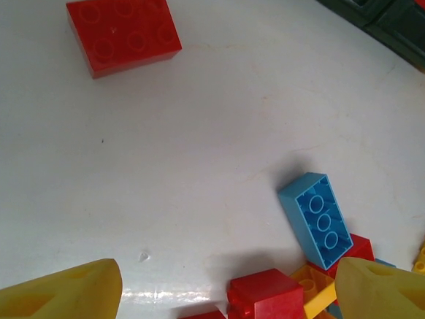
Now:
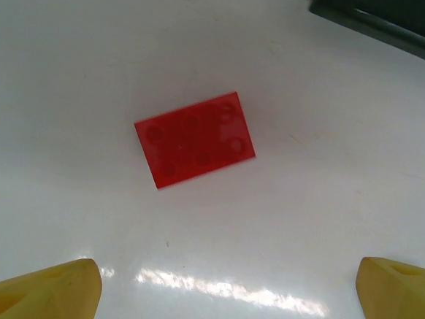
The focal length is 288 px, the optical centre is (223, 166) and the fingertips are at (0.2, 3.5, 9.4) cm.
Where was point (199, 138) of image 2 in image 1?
[132, 24]
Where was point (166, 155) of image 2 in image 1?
[101, 35]
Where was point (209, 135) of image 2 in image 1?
[141, 23]
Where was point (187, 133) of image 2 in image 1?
[120, 17]
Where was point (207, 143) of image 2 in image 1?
[140, 30]
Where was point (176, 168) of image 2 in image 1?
[112, 48]
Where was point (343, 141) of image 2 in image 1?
[250, 53]
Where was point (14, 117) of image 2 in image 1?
out of view
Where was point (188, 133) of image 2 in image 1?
[122, 18]
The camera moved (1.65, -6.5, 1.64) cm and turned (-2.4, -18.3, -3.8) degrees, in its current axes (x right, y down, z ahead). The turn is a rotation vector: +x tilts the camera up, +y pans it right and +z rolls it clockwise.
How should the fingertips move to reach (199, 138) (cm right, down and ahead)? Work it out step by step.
Same point in image 1: (132, 24)
Lens distortion: small
Without the rotation = (132, 24) rotated by (2.4, 18.3, 3.8) degrees = (236, 12)
Disparity in y = 12 - 138 = -126 px
Pixels from centre = 12 - 166 = -154 px
Depth = (focal length * move down - pixels from centre * move ahead) / disparity = (288 * (-6.5) - (-154) * 1.64) / (-126) = (-1872 - (-252.56)) / (-126) = -1619.44 / (-126) = 12.9 cm
Right of the camera = (x - centre x) * depth / focal length = (199 - 223) * 12.9 / 288 = -1.1 cm
Down from the camera = (y - centre y) * depth / focal length = (138 - 166) * 12.9 / 288 = -1.3 cm
Offset = (right, down, depth) - fingertips = (-1.1, -1.3, 12.9) - (0.2, 3.5, 9.4) = (-1.3, -4.8, 3.5) cm
Would the fingertips close on that exact spot? no
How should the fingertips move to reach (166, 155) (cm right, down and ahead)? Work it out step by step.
Same point in image 1: (101, 35)
Lens distortion: small
Without the rotation = (101, 35) rotated by (2.4, 18.3, 3.8) degrees = (207, 26)
Disparity in y = 26 - 155 = -129 px
Pixels from centre = 26 - 166 = -140 px
Depth = (focal length * move down - pixels from centre * move ahead) / disparity = (288 * (-6.5) - (-140) * 1.64) / (-129) = (-1872 - (-229.6)) / (-129) = -1642.4 / (-129) = 12.7 cm
Right of the camera = (x - centre x) * depth / focal length = (166 - 223) * 12.7 / 288 = -2.5 cm
Down from the camera = (y - centre y) * depth / focal length = (155 - 166) * 12.7 / 288 = -0.5 cm
Offset = (right, down, depth) - fingertips = (-2.5, -0.5, 12.7) - (0.2, 3.5, 9.4) = (-2.7, -4.0, 3.3) cm
Would the fingertips close on that exact spot? no
